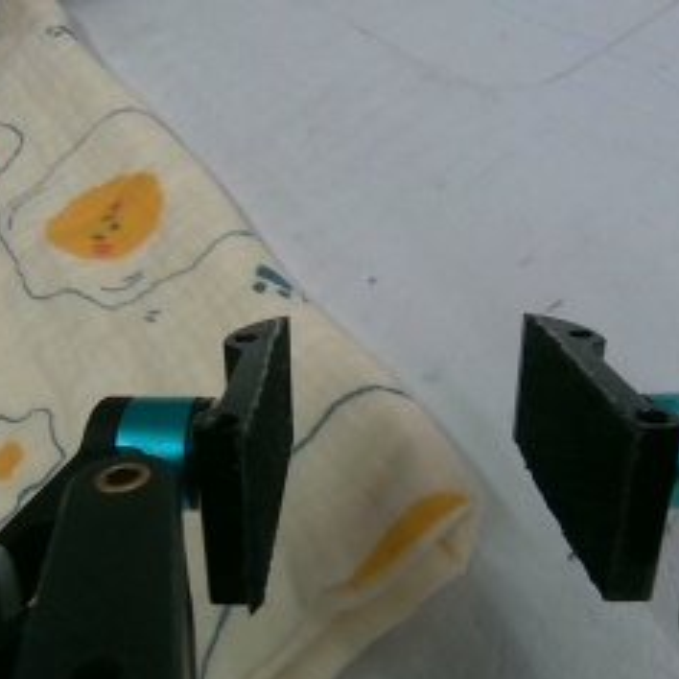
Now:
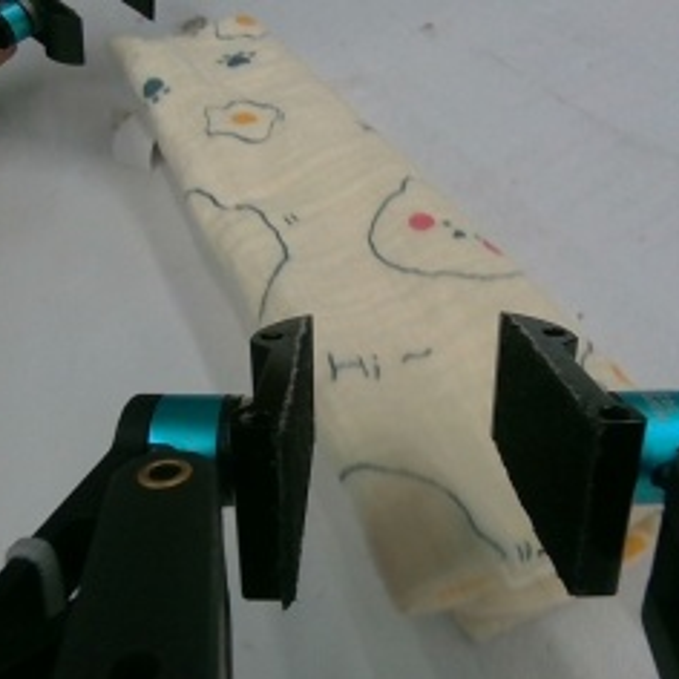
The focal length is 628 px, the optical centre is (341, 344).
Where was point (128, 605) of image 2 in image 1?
on the gripper
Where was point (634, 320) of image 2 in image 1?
[429, 280]
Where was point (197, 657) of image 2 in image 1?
on the gripper
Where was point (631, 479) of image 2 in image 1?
on the gripper
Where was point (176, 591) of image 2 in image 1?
on the gripper
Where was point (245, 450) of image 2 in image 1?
on the gripper
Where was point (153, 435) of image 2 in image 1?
on the gripper
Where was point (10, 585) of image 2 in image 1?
on the gripper
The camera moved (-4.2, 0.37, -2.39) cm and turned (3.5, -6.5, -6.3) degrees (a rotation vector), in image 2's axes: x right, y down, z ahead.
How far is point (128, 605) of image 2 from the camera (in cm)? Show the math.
Match in image 1: it moves with the camera, so can't triangulate
Estimated depth ~ 5.0 cm
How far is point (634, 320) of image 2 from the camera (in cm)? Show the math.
Match in image 1: (429, 280)
Lens distortion: small
Without the rotation = (429, 280) rotated by (-3.5, 6.5, 6.3) degrees = (507, 332)
Disparity in x = 507 - 634 = -127 px
Pixels from centre = 507 - 341 = 166 px
Depth = (focal length * move right - pixels from centre * move ahead) / disparity = (628 * (-4.2) - 166 * (-2.39)) / (-127) = (-2637.6 - (-396.74)) / (-127) = -2240.86 / (-127) = 17.6 cm
